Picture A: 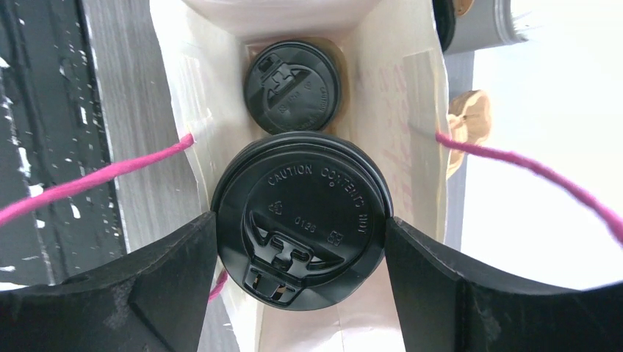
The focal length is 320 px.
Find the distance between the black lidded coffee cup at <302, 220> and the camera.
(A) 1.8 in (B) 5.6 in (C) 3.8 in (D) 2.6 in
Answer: B
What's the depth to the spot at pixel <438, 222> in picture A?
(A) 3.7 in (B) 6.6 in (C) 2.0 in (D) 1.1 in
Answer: B
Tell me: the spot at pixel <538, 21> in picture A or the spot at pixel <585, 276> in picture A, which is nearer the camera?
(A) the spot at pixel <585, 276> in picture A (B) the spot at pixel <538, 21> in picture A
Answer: B
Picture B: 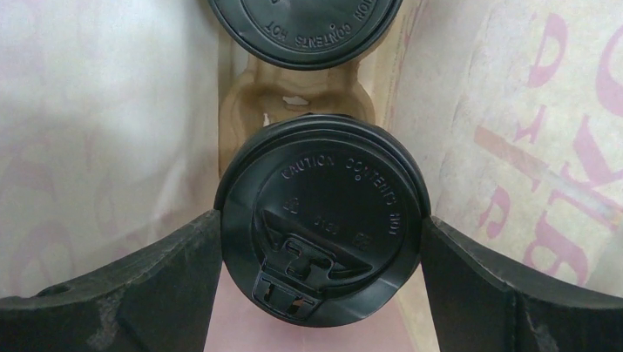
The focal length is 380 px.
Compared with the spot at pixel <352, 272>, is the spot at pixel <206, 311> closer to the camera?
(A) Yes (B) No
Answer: A
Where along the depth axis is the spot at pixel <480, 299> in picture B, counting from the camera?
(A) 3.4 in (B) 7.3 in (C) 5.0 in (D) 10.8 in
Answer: A
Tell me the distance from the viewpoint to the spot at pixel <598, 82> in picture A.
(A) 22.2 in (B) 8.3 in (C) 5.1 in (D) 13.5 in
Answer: A
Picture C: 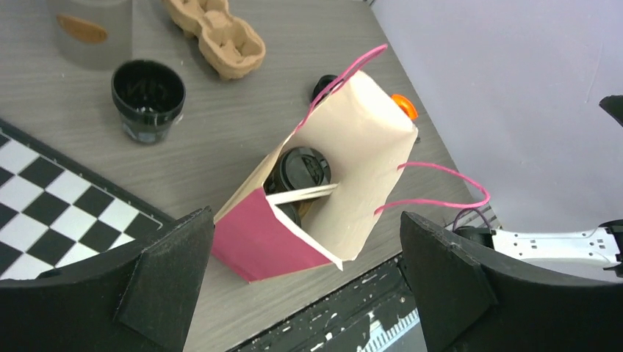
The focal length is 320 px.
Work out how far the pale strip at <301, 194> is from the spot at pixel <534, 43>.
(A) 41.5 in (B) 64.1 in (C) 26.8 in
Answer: C
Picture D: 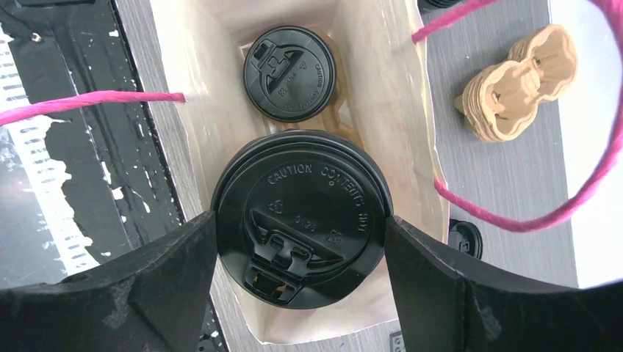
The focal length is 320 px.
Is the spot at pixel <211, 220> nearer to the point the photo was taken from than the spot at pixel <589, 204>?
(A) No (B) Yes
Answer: B
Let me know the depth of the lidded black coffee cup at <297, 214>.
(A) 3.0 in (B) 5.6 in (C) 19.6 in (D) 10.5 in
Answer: B
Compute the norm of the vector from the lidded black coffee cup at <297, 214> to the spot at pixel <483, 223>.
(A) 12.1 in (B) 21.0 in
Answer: B
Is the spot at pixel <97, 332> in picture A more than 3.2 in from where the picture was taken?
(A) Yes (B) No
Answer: B
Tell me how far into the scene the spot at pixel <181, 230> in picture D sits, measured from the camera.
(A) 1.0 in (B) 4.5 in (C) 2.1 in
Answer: B
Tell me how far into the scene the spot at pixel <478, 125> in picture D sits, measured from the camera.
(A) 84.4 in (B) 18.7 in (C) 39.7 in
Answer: B
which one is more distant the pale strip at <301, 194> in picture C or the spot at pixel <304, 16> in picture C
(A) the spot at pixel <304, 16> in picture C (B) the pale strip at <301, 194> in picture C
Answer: A
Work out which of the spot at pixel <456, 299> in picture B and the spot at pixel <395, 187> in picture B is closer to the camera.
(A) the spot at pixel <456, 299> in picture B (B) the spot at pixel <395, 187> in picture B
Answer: A
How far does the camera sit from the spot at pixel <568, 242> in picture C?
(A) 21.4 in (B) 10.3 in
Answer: A
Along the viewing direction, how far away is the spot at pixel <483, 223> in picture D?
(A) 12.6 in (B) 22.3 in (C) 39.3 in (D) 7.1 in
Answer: B
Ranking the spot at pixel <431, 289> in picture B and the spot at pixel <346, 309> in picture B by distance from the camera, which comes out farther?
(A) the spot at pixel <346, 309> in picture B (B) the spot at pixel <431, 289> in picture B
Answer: A
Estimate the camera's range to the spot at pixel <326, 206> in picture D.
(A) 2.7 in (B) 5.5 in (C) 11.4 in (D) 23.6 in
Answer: B
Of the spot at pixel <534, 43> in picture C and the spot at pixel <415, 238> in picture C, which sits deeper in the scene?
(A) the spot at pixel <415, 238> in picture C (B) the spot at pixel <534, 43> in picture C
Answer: B
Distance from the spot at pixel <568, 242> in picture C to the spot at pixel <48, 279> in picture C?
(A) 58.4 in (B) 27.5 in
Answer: B
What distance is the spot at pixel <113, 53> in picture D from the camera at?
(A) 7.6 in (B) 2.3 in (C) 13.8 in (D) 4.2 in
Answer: C
